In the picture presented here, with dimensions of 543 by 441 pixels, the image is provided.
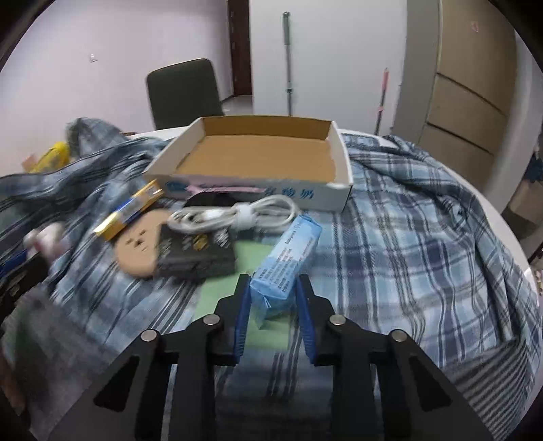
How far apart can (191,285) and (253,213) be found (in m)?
0.082

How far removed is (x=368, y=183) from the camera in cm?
26.4

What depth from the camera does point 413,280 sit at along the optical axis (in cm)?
16.1

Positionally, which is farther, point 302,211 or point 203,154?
point 203,154

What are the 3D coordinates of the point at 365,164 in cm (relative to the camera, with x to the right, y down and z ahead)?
(14.9, -9.8, 29.1)

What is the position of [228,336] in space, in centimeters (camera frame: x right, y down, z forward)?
(-1.6, 4.3, 7.2)

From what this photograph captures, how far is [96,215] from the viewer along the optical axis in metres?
0.222

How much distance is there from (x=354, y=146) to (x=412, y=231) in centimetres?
19.6

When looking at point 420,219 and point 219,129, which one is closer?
point 420,219

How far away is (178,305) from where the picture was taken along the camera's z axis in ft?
0.482

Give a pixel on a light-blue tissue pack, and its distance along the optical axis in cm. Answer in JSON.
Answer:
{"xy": [288, 261], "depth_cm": 12.8}

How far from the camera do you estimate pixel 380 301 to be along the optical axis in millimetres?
149

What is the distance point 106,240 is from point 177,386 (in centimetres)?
18.8

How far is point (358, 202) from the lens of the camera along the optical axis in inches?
9.07

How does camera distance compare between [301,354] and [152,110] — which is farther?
[152,110]

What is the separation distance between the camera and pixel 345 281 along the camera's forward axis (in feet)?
0.544

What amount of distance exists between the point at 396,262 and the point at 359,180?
0.438 ft

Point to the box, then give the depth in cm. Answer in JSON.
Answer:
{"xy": [260, 158], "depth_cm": 29.6}

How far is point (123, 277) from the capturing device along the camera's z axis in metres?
0.164
